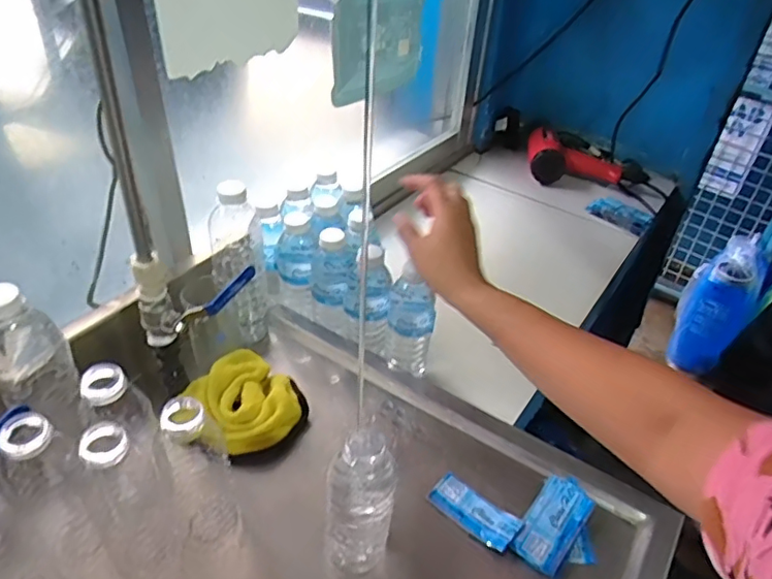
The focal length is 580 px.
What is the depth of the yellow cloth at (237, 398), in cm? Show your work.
Edges: (216, 360), (283, 447)
Physical span ≈ 12.3 cm
Span in pixels = sqrt((283 - 216)^2 + (447 - 360)^2) = 110 px
Distance = focal length * physical span / span in pixels = 580 * 12.3 / 110 = 64.9 cm
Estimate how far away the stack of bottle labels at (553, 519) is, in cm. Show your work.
Edges: (576, 481), (528, 564)
Physical span ≈ 9.8 cm
Span in pixels = sqrt((576 - 528)^2 + (564 - 481)^2) = 96 px
Distance = focal length * physical span / span in pixels = 580 * 9.8 / 96 = 59.2 cm
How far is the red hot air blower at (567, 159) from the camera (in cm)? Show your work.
Edges: (528, 138), (617, 184)
Physical span ≈ 21.2 cm
Span in pixels = sqrt((617 - 528)^2 + (184 - 138)^2) = 100 px
Distance = focal length * physical span / span in pixels = 580 * 21.2 / 100 = 123.0 cm
